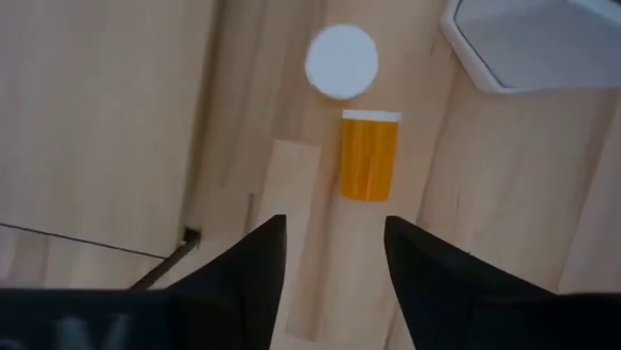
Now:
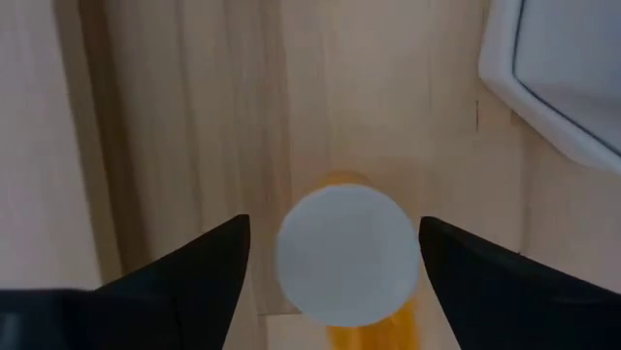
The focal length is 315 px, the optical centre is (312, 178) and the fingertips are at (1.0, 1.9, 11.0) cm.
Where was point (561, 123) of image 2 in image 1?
[471, 53]
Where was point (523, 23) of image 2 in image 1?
out of view
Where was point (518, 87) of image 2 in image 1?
[455, 28]
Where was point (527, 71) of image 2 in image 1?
[460, 17]
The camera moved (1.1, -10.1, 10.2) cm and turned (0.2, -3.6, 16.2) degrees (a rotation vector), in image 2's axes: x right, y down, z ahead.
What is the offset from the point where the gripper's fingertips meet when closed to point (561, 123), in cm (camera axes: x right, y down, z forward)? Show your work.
In image 1: (471, 53)
Lens distortion: small
With the camera's turn undone = (471, 53) rotated by (-0.2, 3.6, -16.2) degrees = (453, 7)
Shift in y = 7 - 123 = -116 px
Pixels from centre = 7 - 178 = -171 px
Depth = (focal length · move down - pixels from centre · move ahead) / shift = (315 · (-10.1) - (-171) · 10.2) / (-116) = (-3181.5 - (-1744.2)) / (-116) = -1437.3 / (-116) = 12.4 cm
Right of the camera = (x - centre x) · depth / focal length = (561 - 312) · 12.4 / 315 = 9.8 cm
Down from the camera = (y - centre y) · depth / focal length = (123 - 178) · 12.4 / 315 = -2.2 cm
From the fingertips = (right, down, depth) - fingertips = (9.8, -2.2, 12.4) - (1.0, 1.9, 11.0) = (8.8, -4.1, 1.4) cm
Between the fingers? no
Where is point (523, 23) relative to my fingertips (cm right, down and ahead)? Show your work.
In image 1: out of view, so can't triangulate
Depth by eye ≈ 11.0 cm
Right of the camera ≈ 7.5 cm
Down from the camera ≈ -5.5 cm
From the fingertips = (right, down, depth) - fingertips = (7.5, -5.5, 11.0) - (1.0, 1.9, 11.0) = (6.5, -7.4, 0.0) cm
Between the fingers? no
